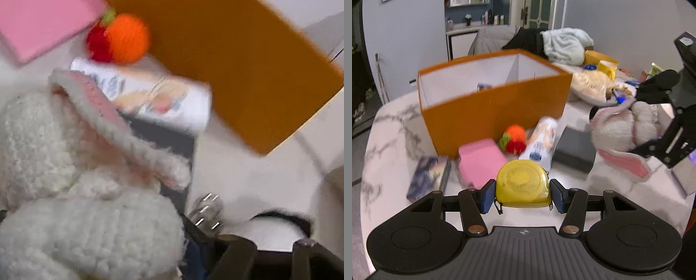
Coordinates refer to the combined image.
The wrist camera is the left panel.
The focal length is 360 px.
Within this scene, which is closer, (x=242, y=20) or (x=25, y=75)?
(x=242, y=20)

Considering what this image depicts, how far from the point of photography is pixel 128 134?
117 mm

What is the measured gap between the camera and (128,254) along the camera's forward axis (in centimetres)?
8.7

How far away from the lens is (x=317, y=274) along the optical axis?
0.278 ft

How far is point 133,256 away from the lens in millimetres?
87

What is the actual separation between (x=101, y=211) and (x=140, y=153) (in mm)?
26

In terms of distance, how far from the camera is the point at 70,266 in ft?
0.292

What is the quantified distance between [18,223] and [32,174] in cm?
2.5

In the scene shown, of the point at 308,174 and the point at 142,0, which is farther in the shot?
the point at 308,174

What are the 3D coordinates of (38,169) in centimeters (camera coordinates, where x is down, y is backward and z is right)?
(1.0, -11.5, -4.4)

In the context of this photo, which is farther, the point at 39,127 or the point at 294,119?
the point at 294,119

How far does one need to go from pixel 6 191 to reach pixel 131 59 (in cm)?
19.5

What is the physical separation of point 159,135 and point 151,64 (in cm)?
9.6

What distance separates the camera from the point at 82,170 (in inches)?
4.59

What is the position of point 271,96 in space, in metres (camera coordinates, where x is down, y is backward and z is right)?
(-0.032, -0.266, 0.077)

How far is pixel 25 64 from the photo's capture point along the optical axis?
0.908 ft

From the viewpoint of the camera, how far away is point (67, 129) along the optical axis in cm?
12.2
